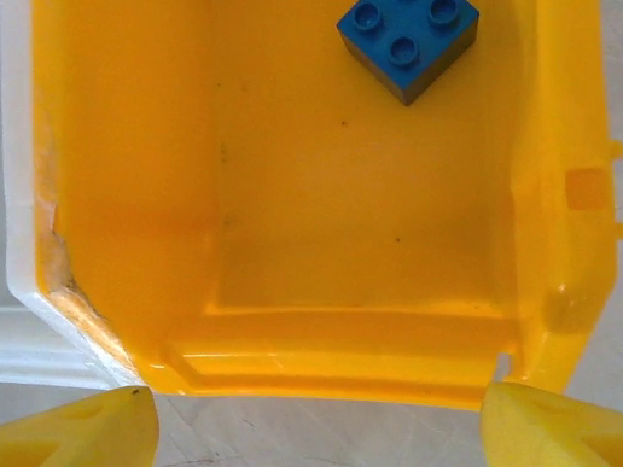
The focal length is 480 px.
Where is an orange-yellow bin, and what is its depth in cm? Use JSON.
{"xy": [273, 228], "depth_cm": 17.3}
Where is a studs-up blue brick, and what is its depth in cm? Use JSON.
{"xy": [409, 27], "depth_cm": 14.4}
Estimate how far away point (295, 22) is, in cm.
17.2
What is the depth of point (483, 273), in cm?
15.6
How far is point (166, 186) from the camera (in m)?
0.145
